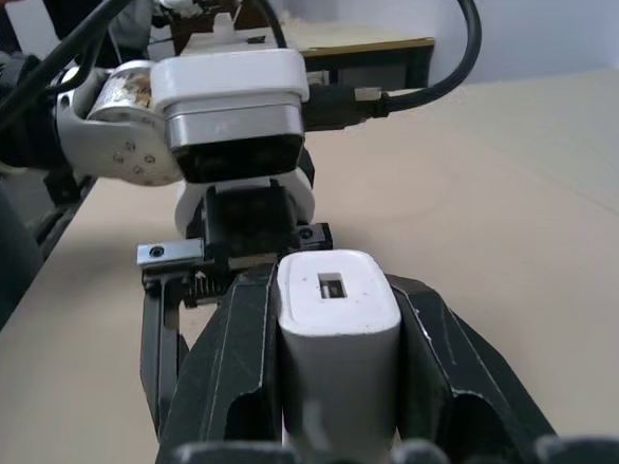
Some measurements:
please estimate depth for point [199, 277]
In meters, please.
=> 0.160m
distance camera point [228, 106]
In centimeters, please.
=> 11.6cm
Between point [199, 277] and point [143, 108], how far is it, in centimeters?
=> 10.3cm
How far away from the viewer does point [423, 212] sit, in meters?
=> 0.312m
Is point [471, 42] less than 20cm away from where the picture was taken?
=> yep
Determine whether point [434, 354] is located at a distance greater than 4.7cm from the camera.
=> yep
